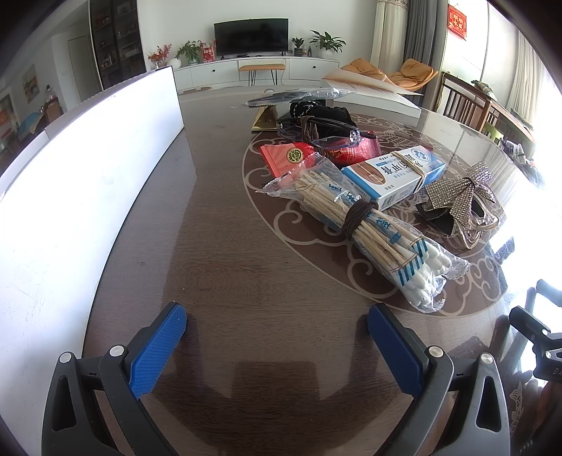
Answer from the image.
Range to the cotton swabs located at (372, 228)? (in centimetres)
about 11.9 centimetres
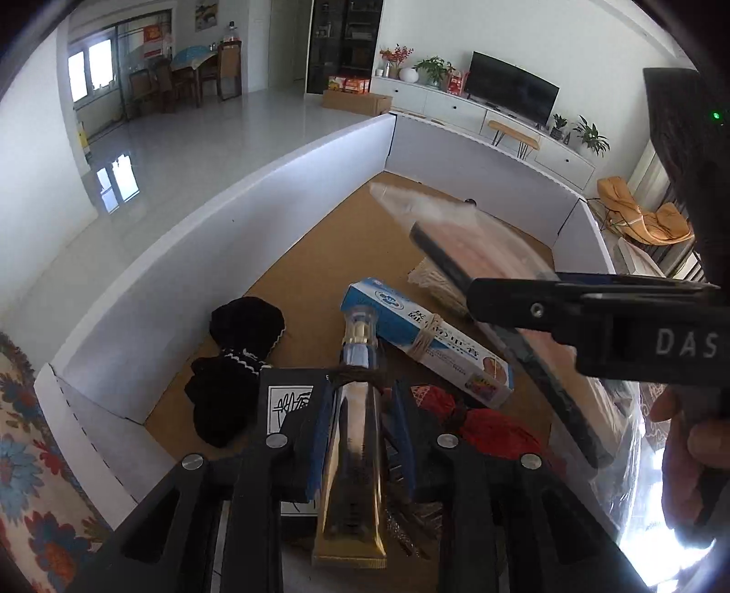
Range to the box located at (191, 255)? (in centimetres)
about 13.9 centimetres
